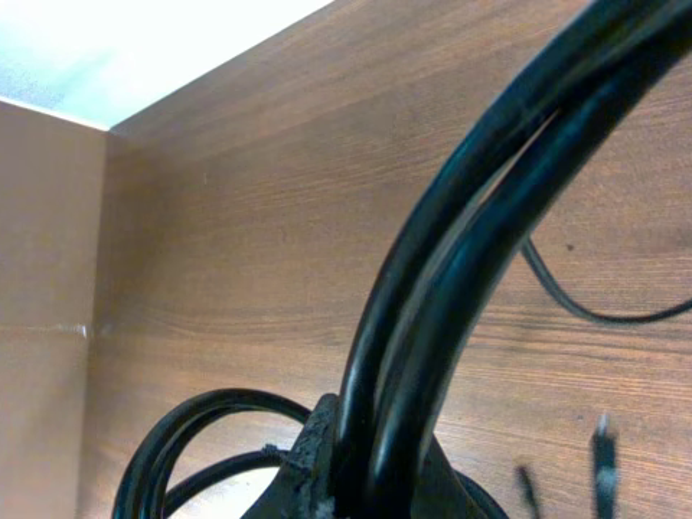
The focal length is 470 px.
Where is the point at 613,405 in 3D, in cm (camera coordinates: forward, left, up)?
(33.0, -19.5, -10.7)

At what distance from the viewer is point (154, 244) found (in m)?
0.819

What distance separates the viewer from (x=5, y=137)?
2.861ft

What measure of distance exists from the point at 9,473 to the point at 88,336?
0.259 meters

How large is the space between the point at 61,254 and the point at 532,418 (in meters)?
0.903

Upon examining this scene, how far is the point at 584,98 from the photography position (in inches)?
2.28

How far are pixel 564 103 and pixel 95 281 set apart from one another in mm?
1054

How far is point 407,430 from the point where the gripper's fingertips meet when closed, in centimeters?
3.1

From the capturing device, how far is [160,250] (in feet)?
2.642

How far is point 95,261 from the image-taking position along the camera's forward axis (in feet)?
3.182

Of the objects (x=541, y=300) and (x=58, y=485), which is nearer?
(x=541, y=300)

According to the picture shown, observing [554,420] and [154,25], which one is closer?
[554,420]

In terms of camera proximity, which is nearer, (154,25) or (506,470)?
(506,470)

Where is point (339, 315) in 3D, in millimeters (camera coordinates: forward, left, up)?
(519, 6, -61)

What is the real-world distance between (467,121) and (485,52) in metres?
0.066

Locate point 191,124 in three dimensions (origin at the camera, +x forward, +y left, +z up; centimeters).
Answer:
(78.2, 25.4, 22.2)

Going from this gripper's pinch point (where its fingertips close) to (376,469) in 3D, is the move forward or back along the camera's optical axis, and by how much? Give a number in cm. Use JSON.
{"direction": "back", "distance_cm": 2.7}

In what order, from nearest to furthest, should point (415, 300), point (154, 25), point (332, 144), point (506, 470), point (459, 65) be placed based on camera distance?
point (415, 300) < point (506, 470) < point (459, 65) < point (332, 144) < point (154, 25)

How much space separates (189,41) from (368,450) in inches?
29.10

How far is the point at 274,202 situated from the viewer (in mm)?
613

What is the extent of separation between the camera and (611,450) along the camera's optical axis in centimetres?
32.8

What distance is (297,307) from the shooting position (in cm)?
56.4

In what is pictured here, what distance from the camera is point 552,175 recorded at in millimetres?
59

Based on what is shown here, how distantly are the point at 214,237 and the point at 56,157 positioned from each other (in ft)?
1.518

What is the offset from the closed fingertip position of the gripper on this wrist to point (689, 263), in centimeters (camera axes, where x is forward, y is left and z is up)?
(21.3, -23.2, 3.2)

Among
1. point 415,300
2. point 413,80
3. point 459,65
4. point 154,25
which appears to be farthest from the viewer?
point 154,25

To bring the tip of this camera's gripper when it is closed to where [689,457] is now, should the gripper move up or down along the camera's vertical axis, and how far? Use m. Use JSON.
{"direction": "down", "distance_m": 0.097}
